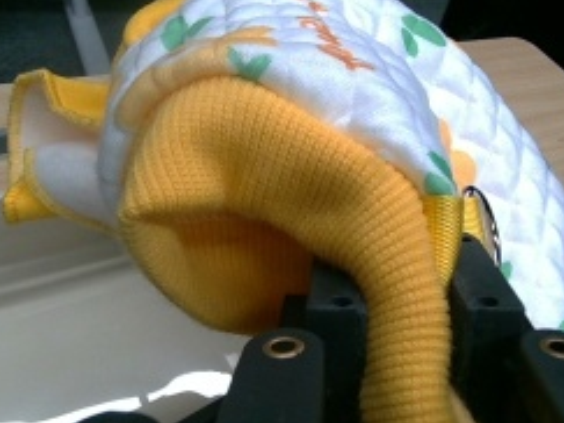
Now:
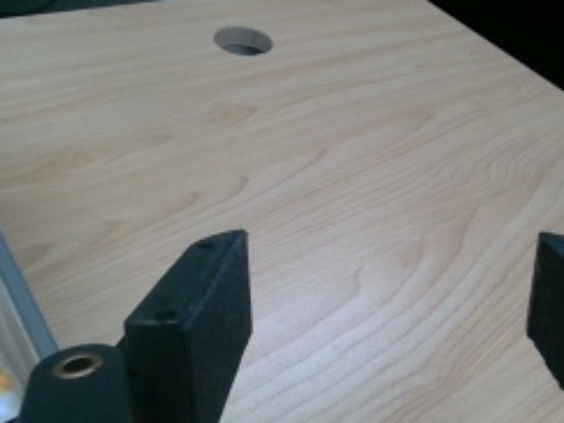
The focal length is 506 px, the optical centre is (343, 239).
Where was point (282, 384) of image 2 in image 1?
out of view
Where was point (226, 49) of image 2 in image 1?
hidden
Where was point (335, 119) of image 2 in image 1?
hidden
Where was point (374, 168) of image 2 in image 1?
hidden
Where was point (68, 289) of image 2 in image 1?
hidden
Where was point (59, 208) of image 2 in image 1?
hidden
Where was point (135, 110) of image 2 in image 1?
hidden
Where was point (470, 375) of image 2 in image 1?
out of view
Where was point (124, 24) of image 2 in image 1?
hidden
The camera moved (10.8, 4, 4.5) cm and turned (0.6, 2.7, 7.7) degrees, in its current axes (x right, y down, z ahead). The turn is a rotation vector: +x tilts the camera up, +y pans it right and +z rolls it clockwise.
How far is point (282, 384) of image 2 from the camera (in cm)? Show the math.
Same point in image 1: out of view, so can't triangulate
Estimated depth ≈ 23.4 cm
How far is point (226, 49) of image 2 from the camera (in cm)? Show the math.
Same point in image 1: hidden, so can't triangulate
Estimated depth ≈ 42.6 cm
